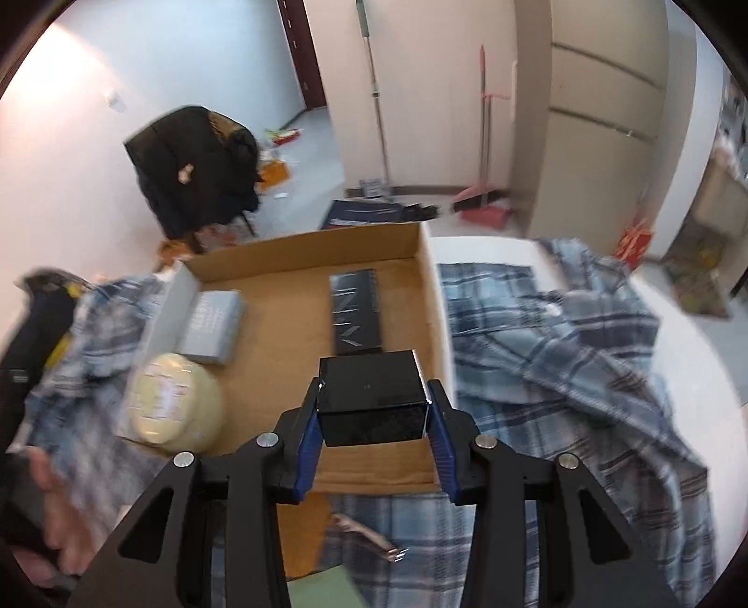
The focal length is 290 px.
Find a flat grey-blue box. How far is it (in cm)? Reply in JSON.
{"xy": [214, 325], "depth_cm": 21.2}
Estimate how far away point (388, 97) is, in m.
1.09
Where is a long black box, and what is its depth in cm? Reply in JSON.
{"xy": [356, 311], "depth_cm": 20.1}
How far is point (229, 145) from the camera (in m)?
1.01
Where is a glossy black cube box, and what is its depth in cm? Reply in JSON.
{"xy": [372, 398], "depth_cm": 10.1}
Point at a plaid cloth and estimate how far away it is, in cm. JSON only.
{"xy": [561, 351], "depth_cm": 15.5}
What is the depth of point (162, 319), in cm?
21.1
